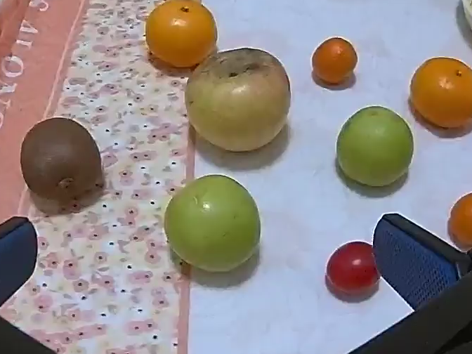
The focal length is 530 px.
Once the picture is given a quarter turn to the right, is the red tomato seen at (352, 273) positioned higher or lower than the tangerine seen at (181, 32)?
lower
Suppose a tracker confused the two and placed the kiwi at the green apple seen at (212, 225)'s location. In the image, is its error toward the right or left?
right
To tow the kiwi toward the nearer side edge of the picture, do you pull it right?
no
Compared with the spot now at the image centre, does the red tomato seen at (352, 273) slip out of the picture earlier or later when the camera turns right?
later
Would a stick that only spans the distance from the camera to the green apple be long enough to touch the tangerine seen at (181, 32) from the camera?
no
